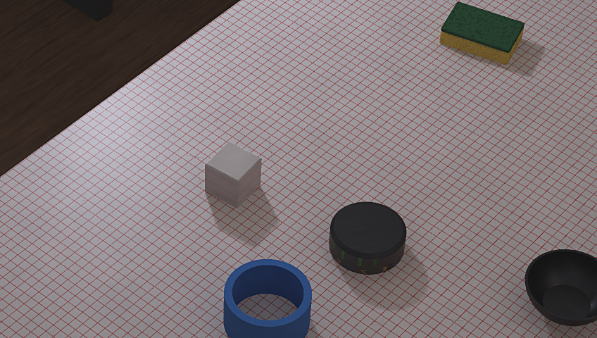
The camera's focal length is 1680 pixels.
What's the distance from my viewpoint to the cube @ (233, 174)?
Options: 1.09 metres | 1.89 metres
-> 1.89 metres
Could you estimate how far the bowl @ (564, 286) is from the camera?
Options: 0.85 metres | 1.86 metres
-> 1.86 metres
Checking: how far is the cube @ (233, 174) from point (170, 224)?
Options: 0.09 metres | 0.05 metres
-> 0.09 metres
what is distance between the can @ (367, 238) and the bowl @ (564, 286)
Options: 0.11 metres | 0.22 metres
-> 0.22 metres
